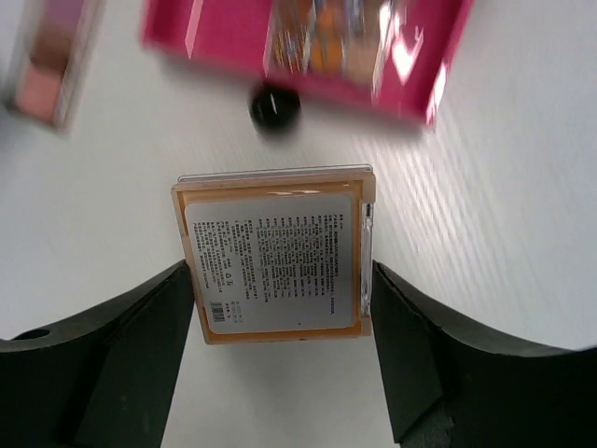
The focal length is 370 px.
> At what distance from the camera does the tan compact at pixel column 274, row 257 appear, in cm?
14.0 centimetres.
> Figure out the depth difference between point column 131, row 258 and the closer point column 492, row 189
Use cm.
4.6 centimetres.
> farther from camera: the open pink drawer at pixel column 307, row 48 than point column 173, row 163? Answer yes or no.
No.
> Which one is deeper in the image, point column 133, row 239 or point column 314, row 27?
Point column 133, row 239.
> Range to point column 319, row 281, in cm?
14.7 centimetres.
